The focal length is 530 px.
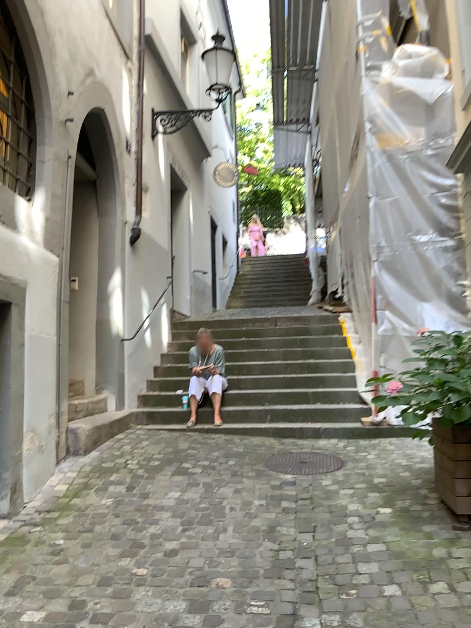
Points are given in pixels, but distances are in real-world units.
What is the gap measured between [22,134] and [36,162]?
0.22 meters

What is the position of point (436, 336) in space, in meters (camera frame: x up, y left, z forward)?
(-0.14, -1.18, 3.09)

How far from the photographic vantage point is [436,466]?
10.3 feet

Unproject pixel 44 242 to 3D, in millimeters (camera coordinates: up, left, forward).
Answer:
(542, 1505, 4113)

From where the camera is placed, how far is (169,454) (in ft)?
15.1

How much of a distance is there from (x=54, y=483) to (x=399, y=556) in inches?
101

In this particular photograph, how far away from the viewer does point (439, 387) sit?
8.82 feet

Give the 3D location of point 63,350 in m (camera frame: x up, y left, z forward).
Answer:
(-0.33, 1.49, 4.53)

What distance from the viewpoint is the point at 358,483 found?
12.4 feet

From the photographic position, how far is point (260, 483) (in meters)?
3.90

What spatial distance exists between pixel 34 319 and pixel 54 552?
5.44 feet

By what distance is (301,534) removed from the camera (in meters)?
2.97

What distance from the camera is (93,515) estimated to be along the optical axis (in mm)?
3361

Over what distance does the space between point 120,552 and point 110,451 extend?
1.89 metres

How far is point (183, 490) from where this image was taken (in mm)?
3752

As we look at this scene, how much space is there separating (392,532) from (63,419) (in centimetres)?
284

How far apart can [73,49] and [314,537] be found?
4053 mm

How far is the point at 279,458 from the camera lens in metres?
4.52
